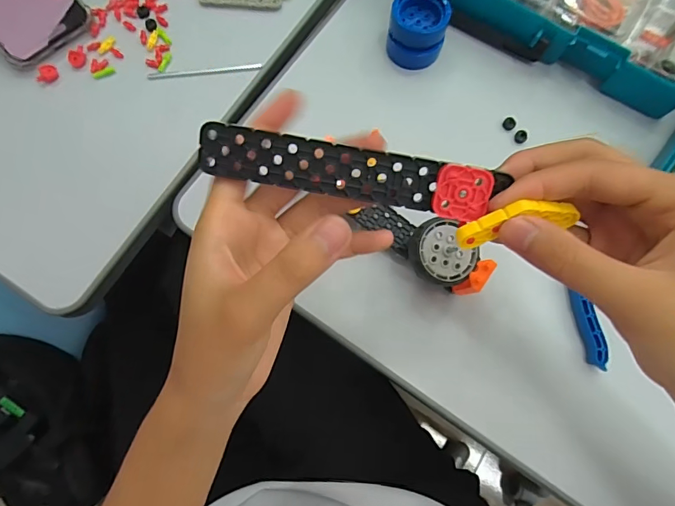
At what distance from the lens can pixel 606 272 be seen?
182 mm

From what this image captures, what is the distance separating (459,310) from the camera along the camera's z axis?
0.349m

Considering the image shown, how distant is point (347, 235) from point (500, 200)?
0.246 feet

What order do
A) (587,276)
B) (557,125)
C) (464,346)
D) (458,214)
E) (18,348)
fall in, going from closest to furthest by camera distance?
(587,276) → (458,214) → (464,346) → (557,125) → (18,348)

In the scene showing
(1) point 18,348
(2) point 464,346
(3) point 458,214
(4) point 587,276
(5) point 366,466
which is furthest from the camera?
(1) point 18,348

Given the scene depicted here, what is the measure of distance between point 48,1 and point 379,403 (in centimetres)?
48.8

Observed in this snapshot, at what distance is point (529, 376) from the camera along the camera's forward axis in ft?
1.111

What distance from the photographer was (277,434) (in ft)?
1.390

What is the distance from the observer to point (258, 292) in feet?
0.599

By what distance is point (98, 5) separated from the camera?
40.1 cm

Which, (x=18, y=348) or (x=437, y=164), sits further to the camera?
(x=18, y=348)

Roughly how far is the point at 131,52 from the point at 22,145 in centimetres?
12.8

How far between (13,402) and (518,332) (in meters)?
0.570

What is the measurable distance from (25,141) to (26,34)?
3.55 inches

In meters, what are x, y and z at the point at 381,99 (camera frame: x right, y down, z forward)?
(0.039, -0.137, 0.398)

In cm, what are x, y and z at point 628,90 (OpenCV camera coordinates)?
(24.7, -13.8, 37.7)

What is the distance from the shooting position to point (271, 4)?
1.335 ft

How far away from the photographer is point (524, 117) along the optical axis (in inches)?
15.08

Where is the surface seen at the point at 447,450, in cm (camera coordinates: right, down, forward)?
(12.0, 21.5, 48.5)

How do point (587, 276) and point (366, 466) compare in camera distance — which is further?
point (366, 466)

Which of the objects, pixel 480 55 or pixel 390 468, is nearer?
pixel 480 55

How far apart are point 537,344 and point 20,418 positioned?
575 millimetres

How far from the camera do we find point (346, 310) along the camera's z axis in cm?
34.4
